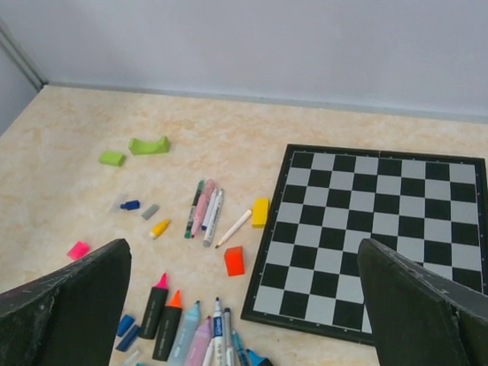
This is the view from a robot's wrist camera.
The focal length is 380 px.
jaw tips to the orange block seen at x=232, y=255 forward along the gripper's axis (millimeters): 219
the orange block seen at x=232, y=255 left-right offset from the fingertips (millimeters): left 30
